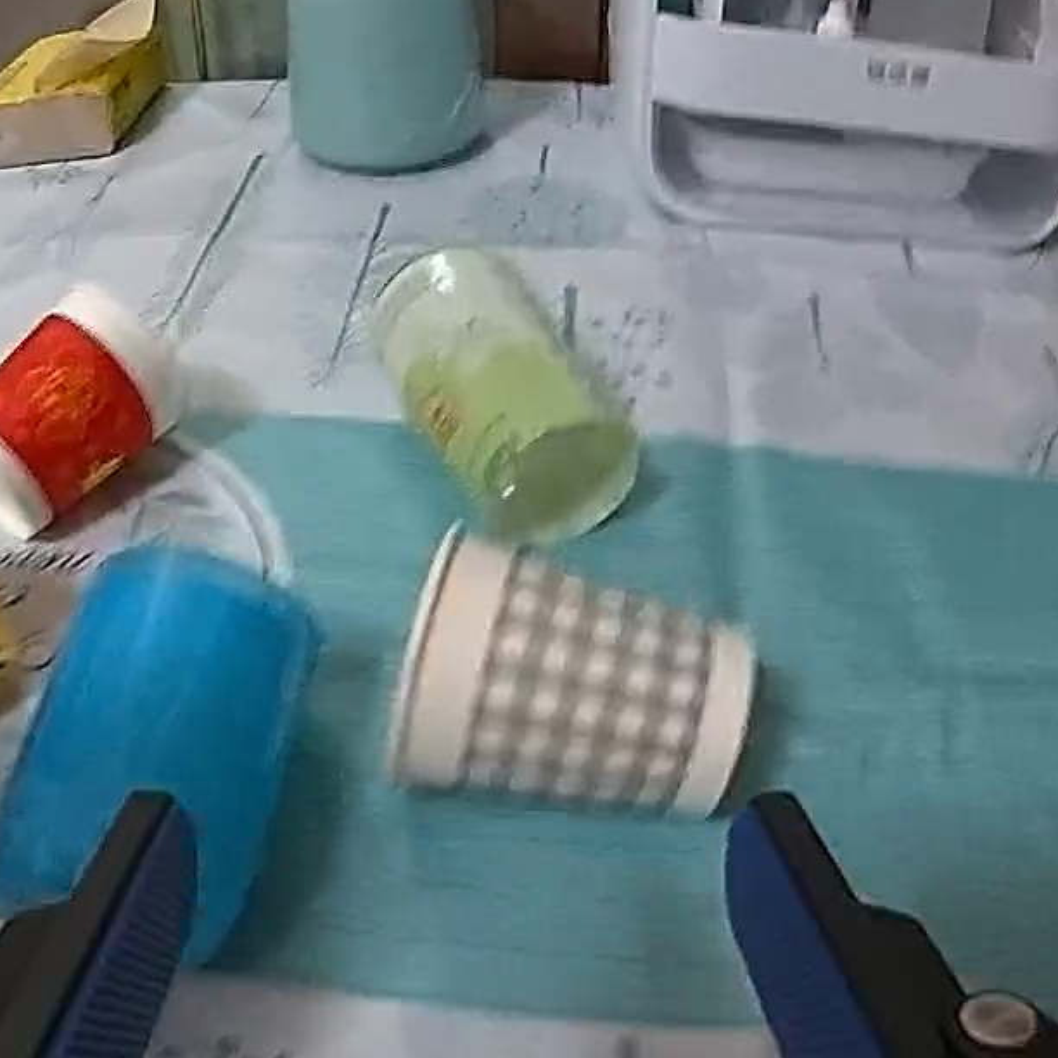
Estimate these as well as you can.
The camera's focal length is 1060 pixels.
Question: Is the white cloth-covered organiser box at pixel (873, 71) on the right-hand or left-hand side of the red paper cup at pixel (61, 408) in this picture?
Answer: right

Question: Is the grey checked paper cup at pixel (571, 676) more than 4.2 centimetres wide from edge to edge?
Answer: Yes.

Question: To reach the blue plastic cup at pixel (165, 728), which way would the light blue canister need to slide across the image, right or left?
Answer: left

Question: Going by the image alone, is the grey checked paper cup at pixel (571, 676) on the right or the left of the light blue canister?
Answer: right

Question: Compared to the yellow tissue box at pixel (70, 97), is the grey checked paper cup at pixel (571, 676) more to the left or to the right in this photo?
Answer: right

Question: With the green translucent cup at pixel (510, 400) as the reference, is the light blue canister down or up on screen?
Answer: up

